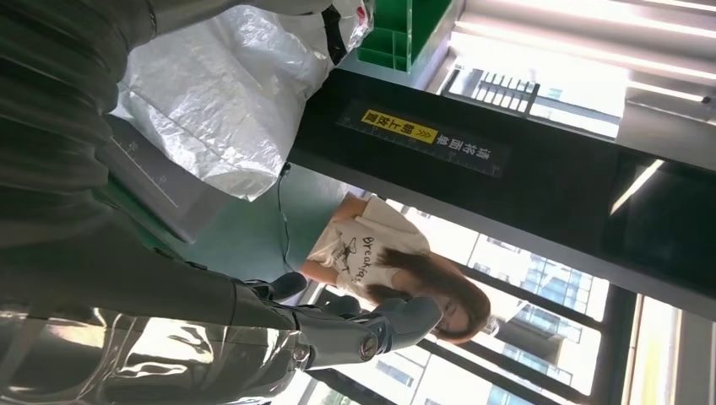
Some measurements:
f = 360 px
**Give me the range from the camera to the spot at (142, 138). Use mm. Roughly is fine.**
321 mm

